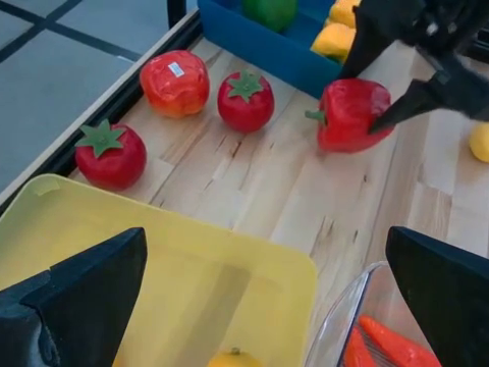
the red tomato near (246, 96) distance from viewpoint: 36.1 cm
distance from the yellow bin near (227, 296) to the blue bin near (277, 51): 30.9 cm
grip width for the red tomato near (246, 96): 6.4 cm
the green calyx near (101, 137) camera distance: 31.3 cm
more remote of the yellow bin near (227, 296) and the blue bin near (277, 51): the blue bin
